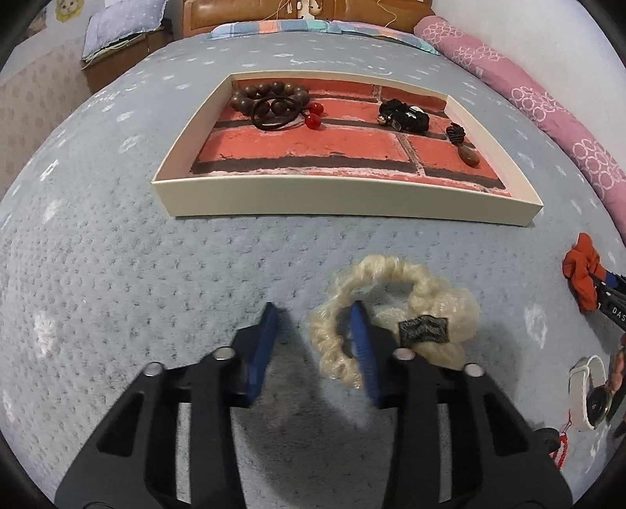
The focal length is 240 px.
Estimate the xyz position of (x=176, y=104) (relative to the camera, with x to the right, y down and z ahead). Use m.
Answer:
(-0.206, -0.219, 0.274)

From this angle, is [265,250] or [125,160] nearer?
[265,250]

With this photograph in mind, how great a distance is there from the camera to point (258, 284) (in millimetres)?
133

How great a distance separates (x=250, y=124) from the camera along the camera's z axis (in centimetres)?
22.6

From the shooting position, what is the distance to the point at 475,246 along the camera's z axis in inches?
6.25

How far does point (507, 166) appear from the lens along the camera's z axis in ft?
0.64

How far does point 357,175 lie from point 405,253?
0.247 feet

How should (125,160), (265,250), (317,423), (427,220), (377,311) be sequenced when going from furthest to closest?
(125,160) → (427,220) → (265,250) → (377,311) → (317,423)

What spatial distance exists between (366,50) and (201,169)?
0.79 meters

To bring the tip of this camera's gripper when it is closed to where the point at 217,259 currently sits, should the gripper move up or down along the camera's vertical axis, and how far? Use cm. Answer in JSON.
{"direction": "up", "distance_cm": 2.9}

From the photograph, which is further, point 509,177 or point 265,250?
point 509,177

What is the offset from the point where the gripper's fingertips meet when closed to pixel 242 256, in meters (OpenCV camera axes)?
(-0.042, -0.031, 0.012)

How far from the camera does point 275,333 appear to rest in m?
0.11

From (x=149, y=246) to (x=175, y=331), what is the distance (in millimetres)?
66

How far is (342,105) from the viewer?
0.868ft

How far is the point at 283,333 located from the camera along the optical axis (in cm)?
12.0

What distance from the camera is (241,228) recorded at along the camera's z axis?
153 millimetres

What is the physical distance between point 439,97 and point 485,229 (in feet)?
0.82

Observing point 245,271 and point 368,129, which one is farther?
point 368,129

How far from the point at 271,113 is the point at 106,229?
209 mm

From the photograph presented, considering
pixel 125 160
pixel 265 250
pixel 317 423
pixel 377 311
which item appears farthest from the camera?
pixel 125 160

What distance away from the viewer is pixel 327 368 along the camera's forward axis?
0.10 m

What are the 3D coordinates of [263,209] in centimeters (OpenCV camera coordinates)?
(-3.2, -2.6, 15.4)

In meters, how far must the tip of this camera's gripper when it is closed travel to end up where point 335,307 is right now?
0.02

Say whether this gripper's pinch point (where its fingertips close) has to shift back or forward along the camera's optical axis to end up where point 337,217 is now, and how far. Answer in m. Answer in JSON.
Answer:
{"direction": "forward", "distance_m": 0.032}

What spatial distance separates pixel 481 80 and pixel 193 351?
1335 millimetres

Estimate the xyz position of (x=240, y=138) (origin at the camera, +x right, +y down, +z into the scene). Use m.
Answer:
(-0.071, -0.108, 0.209)
